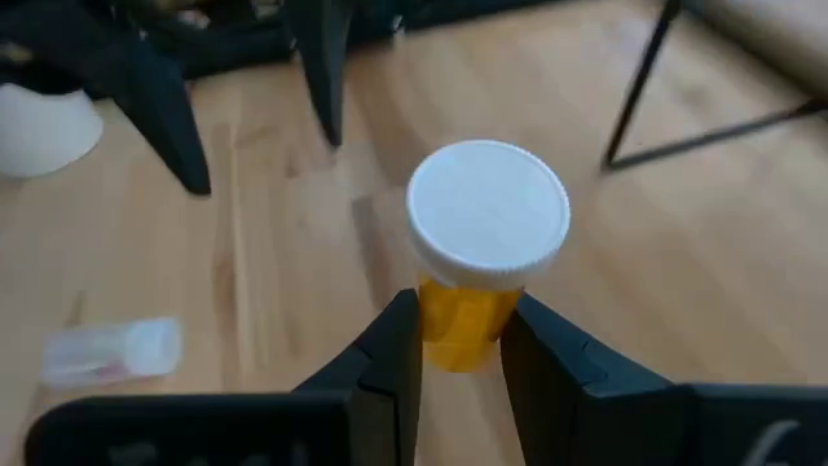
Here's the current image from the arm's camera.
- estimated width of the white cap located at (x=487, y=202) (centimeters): 2.6
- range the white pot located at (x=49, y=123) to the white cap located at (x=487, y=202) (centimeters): 43.7
